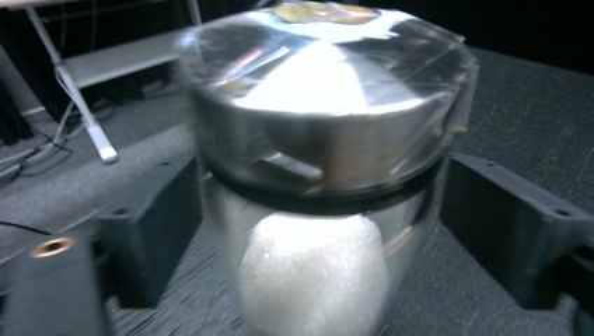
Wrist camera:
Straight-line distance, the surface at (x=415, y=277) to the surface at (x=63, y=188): 1.67 m.
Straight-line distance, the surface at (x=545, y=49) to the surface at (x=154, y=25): 2.01 m.
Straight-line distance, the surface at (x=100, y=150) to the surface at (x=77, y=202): 0.33 m.
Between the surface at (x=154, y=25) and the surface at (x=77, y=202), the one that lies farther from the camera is the surface at (x=154, y=25).
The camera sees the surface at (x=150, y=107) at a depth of 2.01 m.
